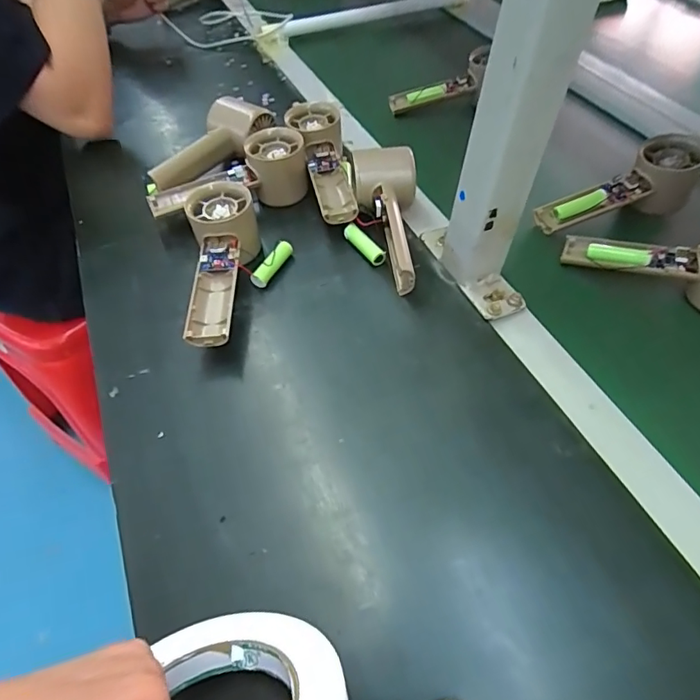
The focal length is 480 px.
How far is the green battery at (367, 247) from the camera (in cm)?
44.1
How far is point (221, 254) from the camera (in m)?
0.382
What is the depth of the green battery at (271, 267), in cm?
43.3
